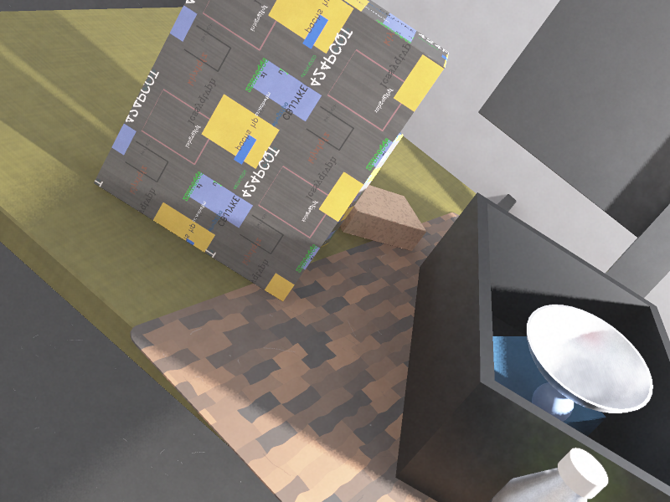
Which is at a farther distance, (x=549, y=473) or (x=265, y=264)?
(x=265, y=264)

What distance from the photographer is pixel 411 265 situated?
1.046m

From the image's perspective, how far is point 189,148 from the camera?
0.779 metres

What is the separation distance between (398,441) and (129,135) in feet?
1.198

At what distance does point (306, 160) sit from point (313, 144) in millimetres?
17

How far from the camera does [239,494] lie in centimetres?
187.0

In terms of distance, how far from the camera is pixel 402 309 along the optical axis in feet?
3.110

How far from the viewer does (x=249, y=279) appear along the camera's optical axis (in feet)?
2.711

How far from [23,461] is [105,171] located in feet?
3.381

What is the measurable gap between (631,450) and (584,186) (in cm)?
37.3

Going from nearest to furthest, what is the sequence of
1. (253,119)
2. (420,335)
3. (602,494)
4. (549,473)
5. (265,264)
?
1. (549,473)
2. (602,494)
3. (253,119)
4. (265,264)
5. (420,335)

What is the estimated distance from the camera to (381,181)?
120.5 centimetres

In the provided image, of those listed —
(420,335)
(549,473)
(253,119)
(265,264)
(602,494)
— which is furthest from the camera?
(420,335)

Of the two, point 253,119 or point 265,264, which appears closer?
point 253,119

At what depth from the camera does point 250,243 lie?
2.656ft

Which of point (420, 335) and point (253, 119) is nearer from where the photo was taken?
point (253, 119)

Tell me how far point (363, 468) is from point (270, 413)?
8.8cm

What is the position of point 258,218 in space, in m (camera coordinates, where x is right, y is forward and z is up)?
(-0.071, 0.797, 0.030)

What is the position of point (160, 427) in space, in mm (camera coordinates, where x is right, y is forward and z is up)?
(-383, 1896, -387)

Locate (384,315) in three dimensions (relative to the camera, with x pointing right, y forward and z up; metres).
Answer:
(0.053, 0.917, -0.069)

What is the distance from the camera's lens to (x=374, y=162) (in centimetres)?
75.4

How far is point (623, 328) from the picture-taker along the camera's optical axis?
3.407 ft

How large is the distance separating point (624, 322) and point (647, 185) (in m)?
0.184
